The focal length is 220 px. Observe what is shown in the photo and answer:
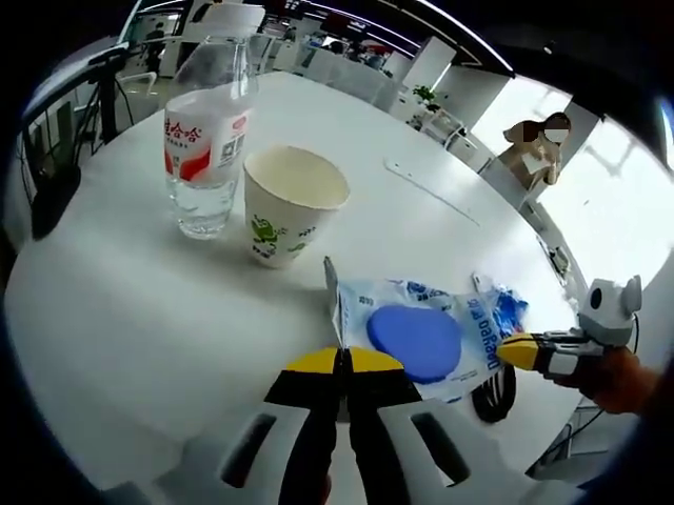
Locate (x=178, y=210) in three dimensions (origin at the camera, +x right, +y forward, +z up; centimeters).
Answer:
(-12.6, 13.4, 3.1)

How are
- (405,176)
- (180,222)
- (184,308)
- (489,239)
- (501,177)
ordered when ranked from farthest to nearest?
(501,177) > (489,239) > (405,176) > (180,222) > (184,308)

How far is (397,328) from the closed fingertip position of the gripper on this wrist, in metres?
0.067

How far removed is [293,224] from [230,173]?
0.058 meters

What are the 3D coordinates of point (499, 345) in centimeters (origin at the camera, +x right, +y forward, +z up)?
(16.2, 17.3, -9.8)

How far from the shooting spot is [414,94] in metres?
2.782

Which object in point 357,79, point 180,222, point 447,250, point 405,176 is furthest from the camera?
point 357,79

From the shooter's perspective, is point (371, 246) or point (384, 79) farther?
point (384, 79)

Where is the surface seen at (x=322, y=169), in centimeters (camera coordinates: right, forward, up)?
(-1.5, 16.1, 6.2)

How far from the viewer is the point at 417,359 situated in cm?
15.9

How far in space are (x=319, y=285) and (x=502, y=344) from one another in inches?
7.90

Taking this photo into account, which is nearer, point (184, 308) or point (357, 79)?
point (184, 308)

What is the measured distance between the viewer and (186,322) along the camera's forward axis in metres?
0.120

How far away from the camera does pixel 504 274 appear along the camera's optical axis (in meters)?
0.391

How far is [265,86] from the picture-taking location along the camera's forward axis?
473 mm

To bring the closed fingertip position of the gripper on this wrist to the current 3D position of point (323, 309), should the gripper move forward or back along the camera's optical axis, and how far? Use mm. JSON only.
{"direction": "forward", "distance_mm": 52}

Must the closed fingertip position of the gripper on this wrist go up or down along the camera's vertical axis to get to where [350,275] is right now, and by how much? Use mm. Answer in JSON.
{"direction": "up", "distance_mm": 28}

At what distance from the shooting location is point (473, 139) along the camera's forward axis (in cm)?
300.3

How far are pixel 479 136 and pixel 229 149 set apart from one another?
4.450 m

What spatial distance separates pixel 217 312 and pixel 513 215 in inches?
50.20

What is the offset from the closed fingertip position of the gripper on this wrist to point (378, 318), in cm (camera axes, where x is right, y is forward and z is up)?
(3.1, 4.7, -0.3)

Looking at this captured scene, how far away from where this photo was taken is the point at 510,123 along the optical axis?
8.108 feet

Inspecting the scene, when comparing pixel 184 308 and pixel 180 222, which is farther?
pixel 180 222

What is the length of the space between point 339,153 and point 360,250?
0.212m

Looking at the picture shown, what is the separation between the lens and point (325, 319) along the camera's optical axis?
0.564ft

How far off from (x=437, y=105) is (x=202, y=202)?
11.780 feet

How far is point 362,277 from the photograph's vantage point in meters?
0.215
